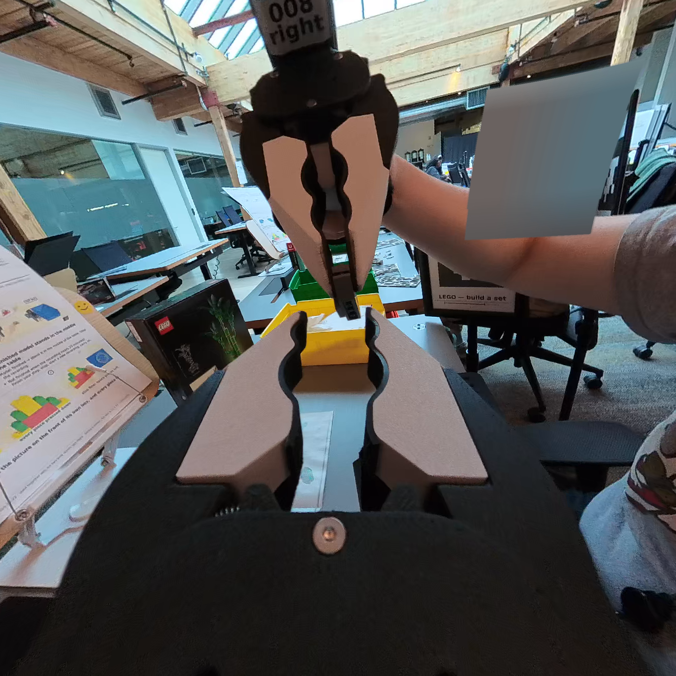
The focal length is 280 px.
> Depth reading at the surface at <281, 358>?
about 0.100 metres
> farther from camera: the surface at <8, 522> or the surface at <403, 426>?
the surface at <8, 522>
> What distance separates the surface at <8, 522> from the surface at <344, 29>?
about 6.648 metres
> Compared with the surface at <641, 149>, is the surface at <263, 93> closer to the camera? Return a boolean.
true
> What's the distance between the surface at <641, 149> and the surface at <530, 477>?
about 2.561 metres
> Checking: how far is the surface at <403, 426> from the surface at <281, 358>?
about 0.048 metres
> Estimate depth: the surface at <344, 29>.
about 4.525 metres
